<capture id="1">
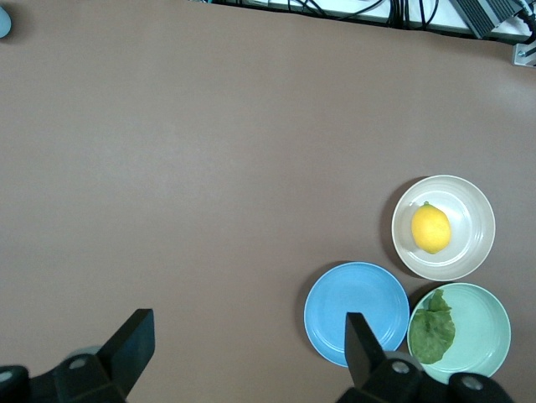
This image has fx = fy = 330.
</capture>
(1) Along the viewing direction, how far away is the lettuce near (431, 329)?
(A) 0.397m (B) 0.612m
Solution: (B)
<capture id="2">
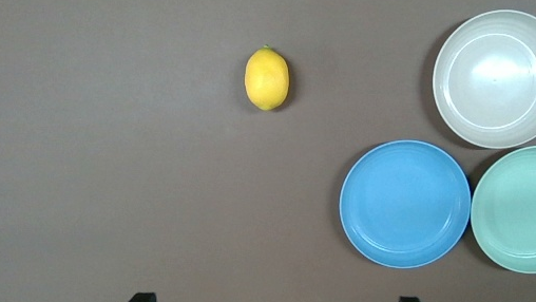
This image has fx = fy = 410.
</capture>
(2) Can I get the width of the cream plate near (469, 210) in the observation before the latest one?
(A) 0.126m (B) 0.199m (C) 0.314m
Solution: (B)
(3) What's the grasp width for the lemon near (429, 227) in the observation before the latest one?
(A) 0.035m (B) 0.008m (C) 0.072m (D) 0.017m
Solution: (C)
